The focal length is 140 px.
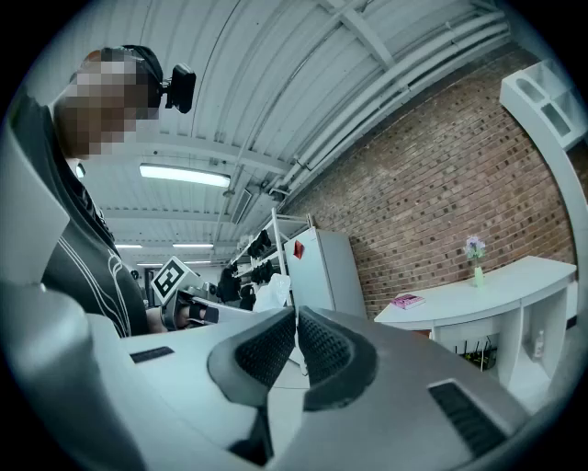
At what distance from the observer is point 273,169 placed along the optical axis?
2.016 metres

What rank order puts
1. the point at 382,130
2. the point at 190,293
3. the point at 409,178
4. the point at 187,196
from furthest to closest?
the point at 187,196
the point at 382,130
the point at 409,178
the point at 190,293

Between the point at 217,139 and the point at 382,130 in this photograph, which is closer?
the point at 382,130

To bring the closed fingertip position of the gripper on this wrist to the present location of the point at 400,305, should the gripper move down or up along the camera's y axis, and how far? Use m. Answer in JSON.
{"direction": "down", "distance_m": 0.454}

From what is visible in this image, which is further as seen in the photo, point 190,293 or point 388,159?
point 388,159

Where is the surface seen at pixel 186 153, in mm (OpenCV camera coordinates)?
(-1577, -1203, 1499)

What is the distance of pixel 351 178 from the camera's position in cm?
162.3

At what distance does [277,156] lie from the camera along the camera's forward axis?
201.9 centimetres

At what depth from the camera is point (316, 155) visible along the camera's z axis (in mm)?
1726

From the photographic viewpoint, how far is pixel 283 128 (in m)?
1.580

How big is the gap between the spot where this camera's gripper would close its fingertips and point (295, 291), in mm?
1442

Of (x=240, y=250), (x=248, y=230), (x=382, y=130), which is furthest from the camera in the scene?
(x=248, y=230)

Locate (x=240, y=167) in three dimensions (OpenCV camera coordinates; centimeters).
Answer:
(-91.8, -114.1, 206.3)

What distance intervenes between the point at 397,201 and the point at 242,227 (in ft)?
11.899

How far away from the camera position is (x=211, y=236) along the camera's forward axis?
158.01 inches

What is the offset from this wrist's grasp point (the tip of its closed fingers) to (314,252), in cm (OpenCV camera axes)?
(17.9, 9.0, 113.6)

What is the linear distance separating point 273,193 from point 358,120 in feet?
5.599

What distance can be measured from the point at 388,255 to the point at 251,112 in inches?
88.39

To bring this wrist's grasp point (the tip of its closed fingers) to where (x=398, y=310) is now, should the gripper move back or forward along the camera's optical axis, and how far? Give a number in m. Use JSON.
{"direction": "forward", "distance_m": 0.672}

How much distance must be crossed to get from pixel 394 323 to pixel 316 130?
231.1 cm

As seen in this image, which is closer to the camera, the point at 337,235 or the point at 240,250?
the point at 337,235

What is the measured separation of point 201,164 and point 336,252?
227.6 centimetres

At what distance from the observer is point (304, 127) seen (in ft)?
5.287

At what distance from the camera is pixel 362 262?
150.3 centimetres

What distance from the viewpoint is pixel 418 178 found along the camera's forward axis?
1.014 metres

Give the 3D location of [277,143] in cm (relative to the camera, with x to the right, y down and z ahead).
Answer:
(-26.1, -136.4, 180.2)

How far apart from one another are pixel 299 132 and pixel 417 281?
2.276 metres
